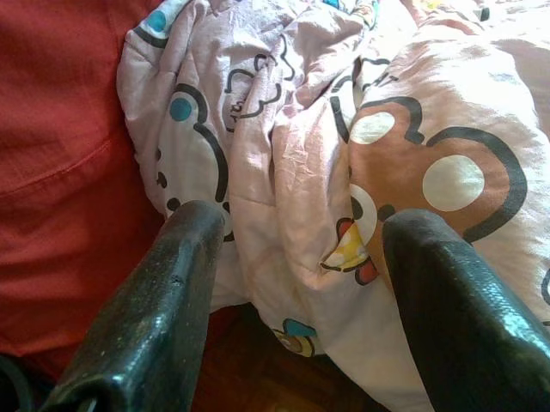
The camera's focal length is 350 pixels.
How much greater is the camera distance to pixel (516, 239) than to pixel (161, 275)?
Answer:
roughly 156 mm
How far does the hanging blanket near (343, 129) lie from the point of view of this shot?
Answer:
roughly 352 mm
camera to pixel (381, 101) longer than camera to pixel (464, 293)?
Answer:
yes
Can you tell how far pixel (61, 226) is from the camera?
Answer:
roughly 388 mm
